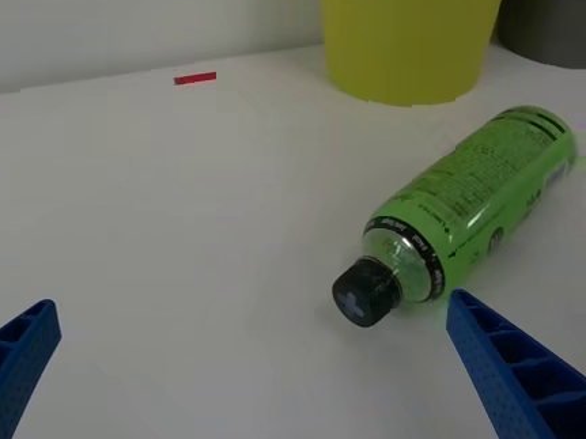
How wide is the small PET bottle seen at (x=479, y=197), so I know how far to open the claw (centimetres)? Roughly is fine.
Probably around 6 centimetres.

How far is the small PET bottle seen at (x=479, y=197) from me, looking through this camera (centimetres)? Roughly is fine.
30 centimetres.

